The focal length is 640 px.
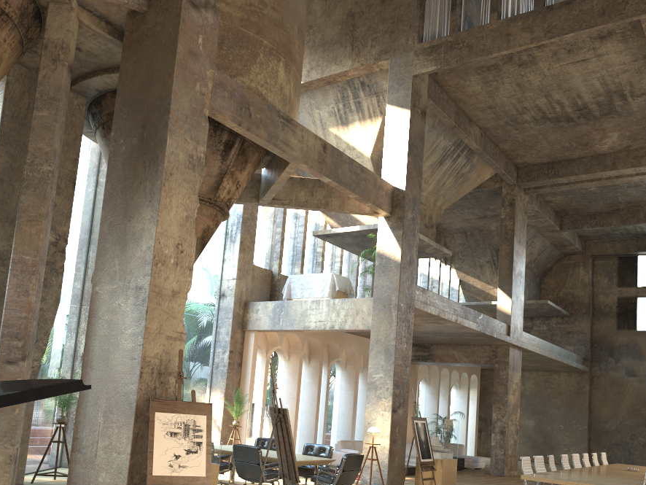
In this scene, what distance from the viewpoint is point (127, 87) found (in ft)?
27.2

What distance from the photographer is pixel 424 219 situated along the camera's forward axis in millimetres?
18639

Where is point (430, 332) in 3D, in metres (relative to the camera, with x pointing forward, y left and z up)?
(17.54, -2.96, -2.46)

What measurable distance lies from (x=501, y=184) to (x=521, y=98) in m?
4.68

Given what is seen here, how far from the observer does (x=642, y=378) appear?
25.2 m

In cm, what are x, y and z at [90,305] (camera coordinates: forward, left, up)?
(770, 283, -77)

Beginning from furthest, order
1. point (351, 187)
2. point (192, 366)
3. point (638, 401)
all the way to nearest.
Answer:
point (192, 366) > point (638, 401) > point (351, 187)

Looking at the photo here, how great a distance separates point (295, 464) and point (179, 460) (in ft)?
6.12

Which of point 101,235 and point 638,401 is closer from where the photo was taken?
point 101,235

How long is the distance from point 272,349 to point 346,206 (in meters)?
4.96

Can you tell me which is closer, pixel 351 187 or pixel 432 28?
pixel 351 187

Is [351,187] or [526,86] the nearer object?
[351,187]

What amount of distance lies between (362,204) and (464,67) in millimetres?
4089

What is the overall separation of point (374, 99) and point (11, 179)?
882cm

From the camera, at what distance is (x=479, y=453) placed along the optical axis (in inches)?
1088

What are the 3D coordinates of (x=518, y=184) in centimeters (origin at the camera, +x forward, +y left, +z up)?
(2016, -600, 175)

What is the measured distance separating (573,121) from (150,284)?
531 inches

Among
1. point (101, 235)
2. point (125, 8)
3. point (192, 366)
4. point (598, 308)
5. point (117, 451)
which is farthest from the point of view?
point (192, 366)

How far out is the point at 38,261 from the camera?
7.59m

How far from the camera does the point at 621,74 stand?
14.8 meters

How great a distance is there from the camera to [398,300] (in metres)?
13.1

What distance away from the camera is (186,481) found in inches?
255

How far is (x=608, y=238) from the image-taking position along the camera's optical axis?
26.9 metres
